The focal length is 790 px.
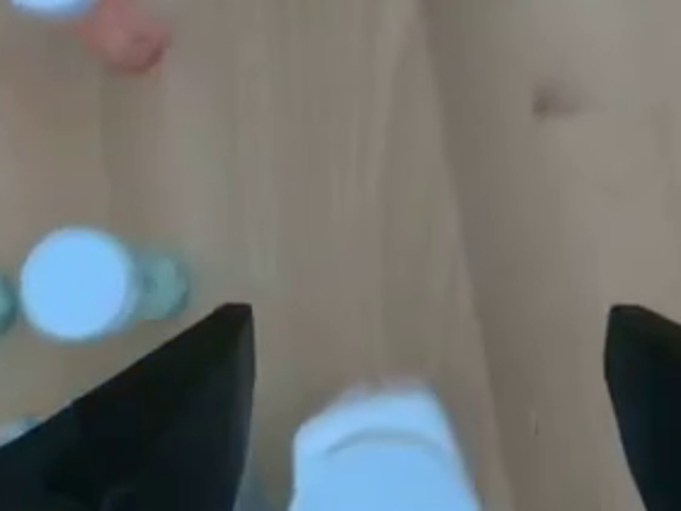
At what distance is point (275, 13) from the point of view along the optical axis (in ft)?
0.831

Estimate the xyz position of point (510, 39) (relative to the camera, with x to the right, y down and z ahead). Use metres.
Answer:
(0.064, -0.081, 0.290)

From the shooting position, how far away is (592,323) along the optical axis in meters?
0.281

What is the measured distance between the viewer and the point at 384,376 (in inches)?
9.51

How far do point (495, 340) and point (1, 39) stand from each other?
0.198 m

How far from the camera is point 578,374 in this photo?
0.280m

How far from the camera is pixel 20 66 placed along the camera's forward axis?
25.9 cm

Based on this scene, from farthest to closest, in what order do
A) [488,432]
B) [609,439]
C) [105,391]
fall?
1. [609,439]
2. [488,432]
3. [105,391]

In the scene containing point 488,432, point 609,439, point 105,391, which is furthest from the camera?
point 609,439

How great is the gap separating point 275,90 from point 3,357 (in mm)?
120

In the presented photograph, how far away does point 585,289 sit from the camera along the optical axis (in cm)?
28.2

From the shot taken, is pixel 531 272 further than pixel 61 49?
Yes

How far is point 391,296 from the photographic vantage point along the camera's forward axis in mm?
244

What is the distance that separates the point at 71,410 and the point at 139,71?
0.200 meters

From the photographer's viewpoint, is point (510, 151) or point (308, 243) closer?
point (308, 243)

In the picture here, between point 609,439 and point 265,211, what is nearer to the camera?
point 265,211

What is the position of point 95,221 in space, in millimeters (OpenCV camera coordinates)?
(-78, -11, 254)

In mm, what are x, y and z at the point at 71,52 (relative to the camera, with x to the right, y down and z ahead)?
(-88, -67, 258)

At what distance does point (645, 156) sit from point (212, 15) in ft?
0.532

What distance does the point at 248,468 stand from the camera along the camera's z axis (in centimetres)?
24.1

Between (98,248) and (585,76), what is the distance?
0.189 meters

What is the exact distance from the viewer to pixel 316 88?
25.1cm

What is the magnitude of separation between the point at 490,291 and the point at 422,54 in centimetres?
9.0
